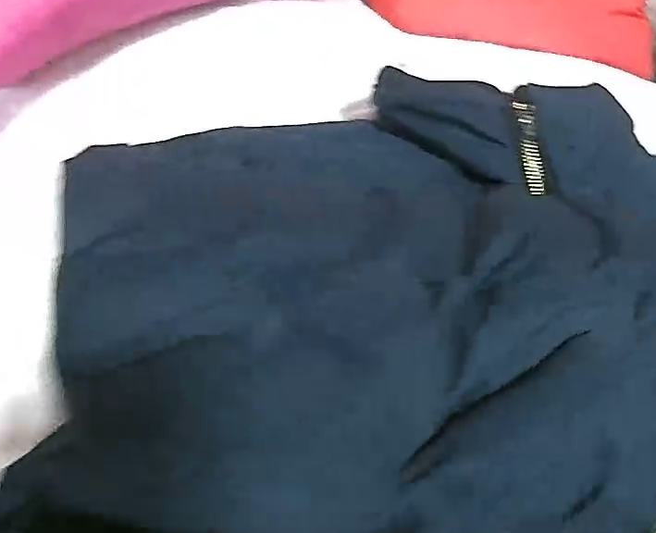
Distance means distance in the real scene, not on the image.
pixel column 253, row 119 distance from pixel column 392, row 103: 0.107 m.
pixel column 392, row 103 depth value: 0.300 m.
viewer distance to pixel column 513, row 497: 0.164 m.
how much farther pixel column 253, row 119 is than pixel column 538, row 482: 0.202 m.
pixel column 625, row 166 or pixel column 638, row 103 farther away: Pixel column 638, row 103.
